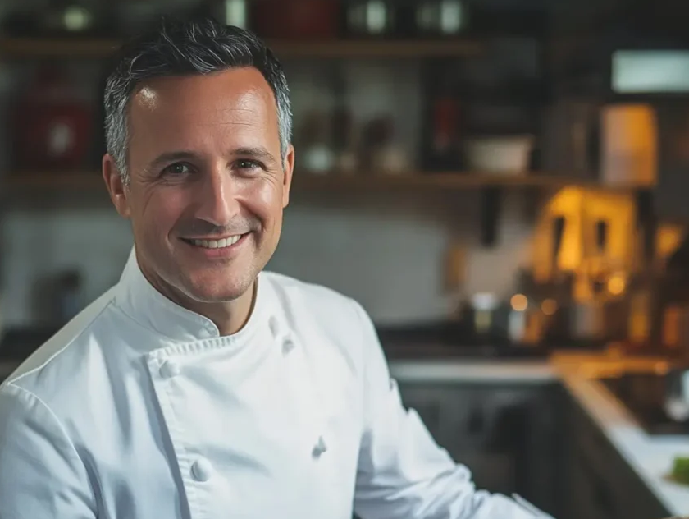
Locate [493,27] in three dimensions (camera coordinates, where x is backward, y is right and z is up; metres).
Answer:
(-3.90, 0.56, 0.87)

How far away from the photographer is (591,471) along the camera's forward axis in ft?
9.25

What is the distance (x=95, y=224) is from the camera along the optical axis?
4.03 meters

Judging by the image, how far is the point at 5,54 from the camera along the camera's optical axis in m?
3.84

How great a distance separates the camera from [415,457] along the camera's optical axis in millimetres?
1586

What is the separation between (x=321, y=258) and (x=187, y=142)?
2886 mm

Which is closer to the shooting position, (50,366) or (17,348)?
(50,366)

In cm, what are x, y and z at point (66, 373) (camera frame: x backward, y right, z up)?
(-124, -33, -14)

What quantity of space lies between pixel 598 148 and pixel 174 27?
219 cm

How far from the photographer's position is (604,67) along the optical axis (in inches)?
108

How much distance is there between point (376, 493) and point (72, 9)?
8.72 ft

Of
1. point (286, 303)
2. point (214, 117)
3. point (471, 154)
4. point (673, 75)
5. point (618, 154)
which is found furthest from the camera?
point (471, 154)

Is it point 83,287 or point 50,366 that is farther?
point 83,287

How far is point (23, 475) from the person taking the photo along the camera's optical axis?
1153mm

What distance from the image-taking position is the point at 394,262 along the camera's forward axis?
409 cm

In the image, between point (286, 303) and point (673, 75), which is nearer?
point (286, 303)

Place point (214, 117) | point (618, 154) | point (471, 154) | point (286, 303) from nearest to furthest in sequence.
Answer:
1. point (214, 117)
2. point (286, 303)
3. point (618, 154)
4. point (471, 154)

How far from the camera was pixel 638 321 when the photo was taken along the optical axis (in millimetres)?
3709

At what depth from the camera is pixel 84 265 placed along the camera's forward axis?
4037mm

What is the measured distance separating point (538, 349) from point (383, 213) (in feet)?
2.75

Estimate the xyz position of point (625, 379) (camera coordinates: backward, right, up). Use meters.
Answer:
(-3.02, 0.82, -0.35)

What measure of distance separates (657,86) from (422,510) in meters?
1.37

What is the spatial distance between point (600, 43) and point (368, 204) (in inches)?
50.2
